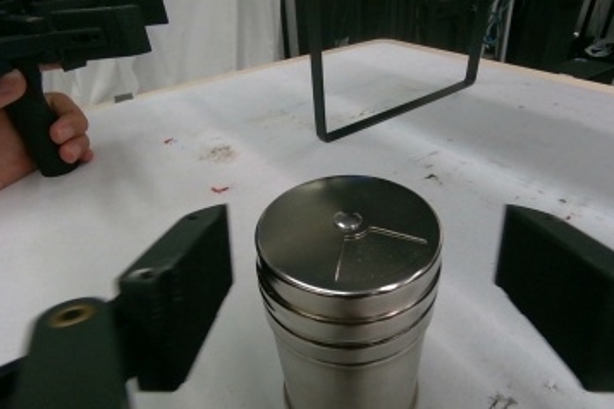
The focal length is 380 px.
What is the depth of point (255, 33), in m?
1.623
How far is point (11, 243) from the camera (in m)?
0.206
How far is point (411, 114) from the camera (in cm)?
33.0
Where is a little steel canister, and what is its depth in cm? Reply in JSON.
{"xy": [349, 232], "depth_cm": 7.9}
